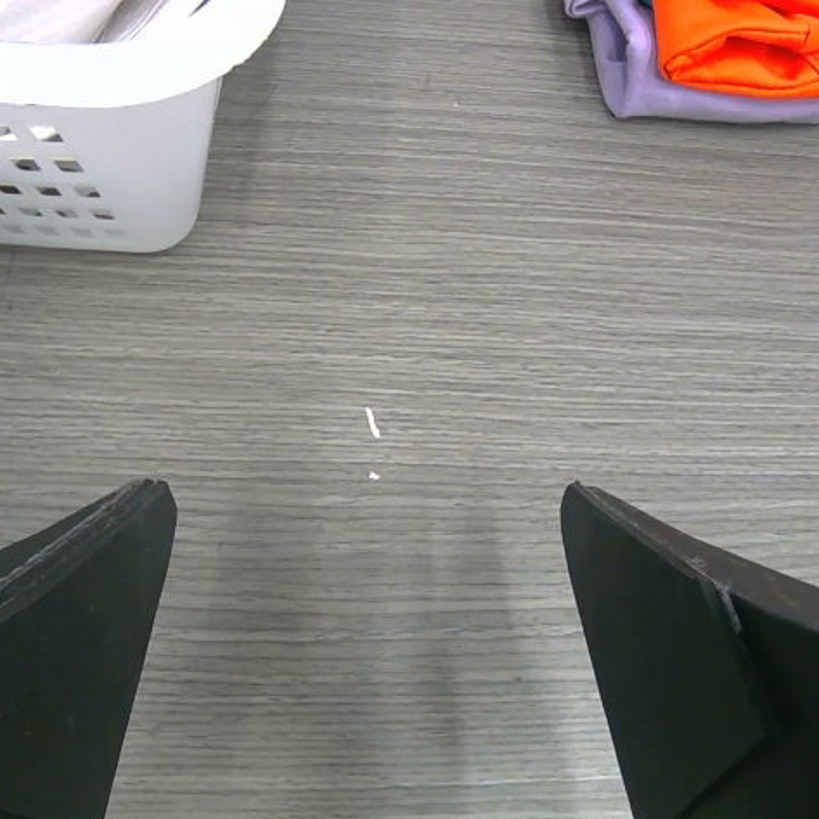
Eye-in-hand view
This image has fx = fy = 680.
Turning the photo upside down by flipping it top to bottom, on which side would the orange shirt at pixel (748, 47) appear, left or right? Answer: Right
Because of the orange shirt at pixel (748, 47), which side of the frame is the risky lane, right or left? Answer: Right
